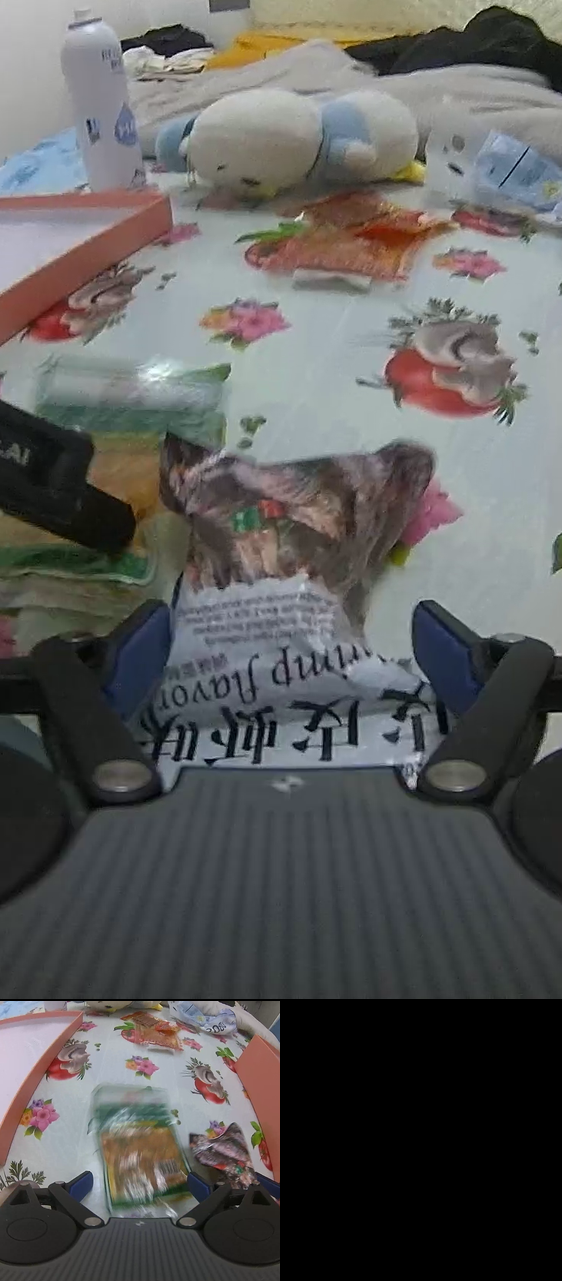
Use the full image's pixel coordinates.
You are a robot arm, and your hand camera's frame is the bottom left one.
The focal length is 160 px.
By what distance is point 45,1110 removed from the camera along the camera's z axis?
17.9 cm

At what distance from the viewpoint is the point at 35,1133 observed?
0.164 metres

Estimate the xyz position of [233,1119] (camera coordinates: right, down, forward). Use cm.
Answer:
(16.3, -3.7, 24.5)

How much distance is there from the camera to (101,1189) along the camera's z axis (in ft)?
0.514

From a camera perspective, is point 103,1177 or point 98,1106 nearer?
point 103,1177

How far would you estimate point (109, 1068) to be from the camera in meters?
0.232

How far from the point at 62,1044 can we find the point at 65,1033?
22 millimetres

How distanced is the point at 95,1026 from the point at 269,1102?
398 millimetres

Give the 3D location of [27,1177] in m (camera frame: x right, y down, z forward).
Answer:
(-0.121, 0.040, 0.141)

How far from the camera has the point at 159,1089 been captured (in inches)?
9.22

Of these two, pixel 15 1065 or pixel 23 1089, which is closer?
pixel 23 1089

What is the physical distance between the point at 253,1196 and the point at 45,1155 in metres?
0.190

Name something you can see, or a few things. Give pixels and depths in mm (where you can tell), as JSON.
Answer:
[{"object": "orange packet", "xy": [156, 1033], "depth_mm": 301}, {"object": "green packet", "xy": [140, 1149], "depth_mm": 182}, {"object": "crumpled blue wrapper", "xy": [209, 1020], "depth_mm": 360}, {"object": "cloth", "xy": [117, 1072], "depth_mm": 232}, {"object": "shallow pink lid", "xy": [7, 1065]}]

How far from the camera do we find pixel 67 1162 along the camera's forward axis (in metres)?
0.160

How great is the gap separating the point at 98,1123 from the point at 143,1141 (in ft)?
0.193

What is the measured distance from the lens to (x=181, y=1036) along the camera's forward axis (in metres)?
0.330

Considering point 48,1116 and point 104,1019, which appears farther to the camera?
point 104,1019

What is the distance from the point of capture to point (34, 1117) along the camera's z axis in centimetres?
17.2
